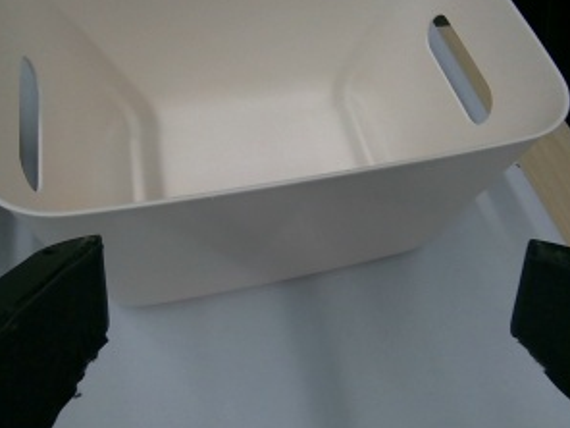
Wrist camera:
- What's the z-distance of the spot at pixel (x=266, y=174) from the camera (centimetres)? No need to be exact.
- about 33 centimetres
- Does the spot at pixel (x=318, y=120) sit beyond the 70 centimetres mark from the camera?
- no
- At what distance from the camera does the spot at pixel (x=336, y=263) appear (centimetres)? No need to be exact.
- about 28 centimetres
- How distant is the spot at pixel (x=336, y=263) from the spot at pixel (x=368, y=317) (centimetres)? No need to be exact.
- about 5 centimetres
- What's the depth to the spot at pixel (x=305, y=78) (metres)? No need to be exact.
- about 0.36 metres
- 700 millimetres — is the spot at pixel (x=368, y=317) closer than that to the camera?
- yes
